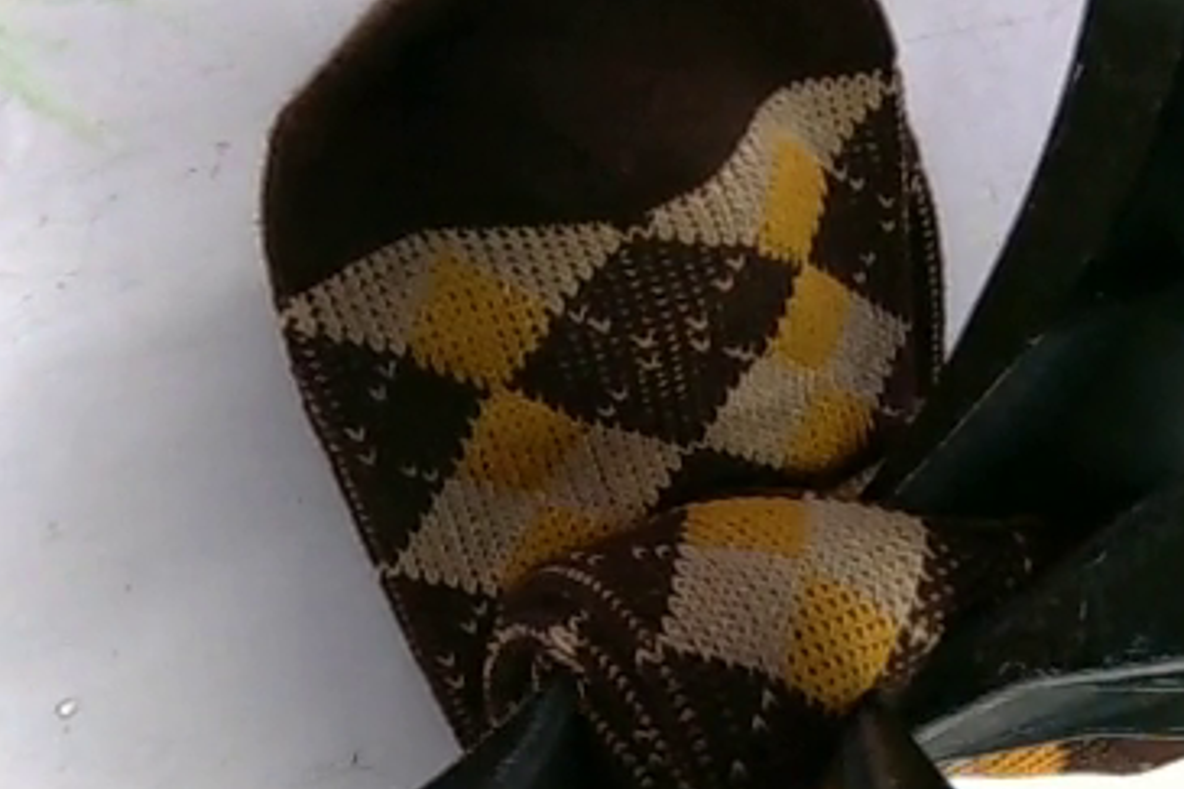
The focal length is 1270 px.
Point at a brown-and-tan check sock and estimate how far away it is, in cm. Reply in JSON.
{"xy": [604, 235], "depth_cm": 14.2}
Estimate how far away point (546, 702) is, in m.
0.14
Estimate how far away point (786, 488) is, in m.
0.16
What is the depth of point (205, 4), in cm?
12.8
